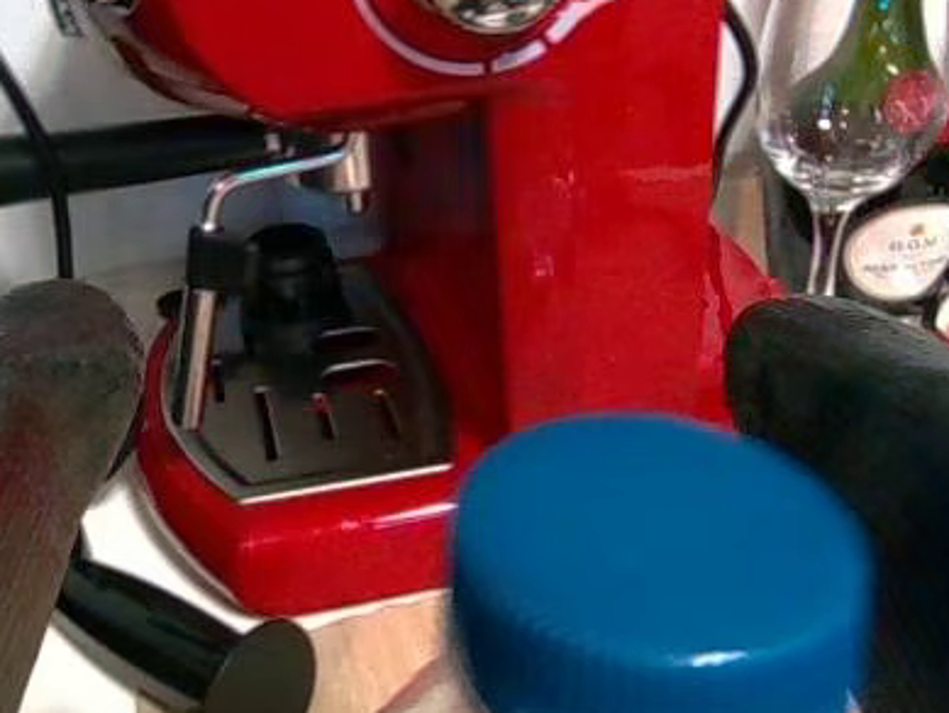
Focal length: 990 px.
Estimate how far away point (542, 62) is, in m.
0.301
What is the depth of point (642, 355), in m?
0.356
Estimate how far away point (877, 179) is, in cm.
43.5
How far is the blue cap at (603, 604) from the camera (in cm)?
6.6
